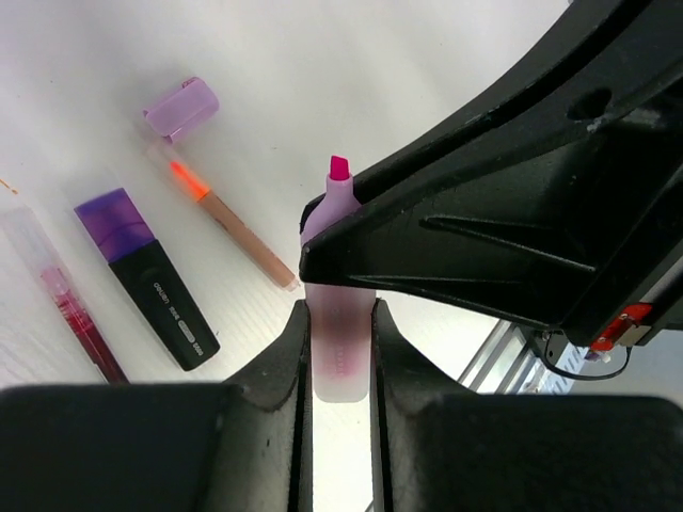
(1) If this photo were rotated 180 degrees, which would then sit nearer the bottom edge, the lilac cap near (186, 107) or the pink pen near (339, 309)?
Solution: the lilac cap
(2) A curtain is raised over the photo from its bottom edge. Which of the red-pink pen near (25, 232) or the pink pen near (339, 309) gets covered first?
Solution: the pink pen
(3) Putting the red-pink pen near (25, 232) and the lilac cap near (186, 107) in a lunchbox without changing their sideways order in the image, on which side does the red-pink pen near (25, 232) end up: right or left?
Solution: left
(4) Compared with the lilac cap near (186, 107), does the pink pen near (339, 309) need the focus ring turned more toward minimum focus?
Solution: yes
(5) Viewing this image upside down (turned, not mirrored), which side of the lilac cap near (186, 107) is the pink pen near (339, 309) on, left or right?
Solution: left
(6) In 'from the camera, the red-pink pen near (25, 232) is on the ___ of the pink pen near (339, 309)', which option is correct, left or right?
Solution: left
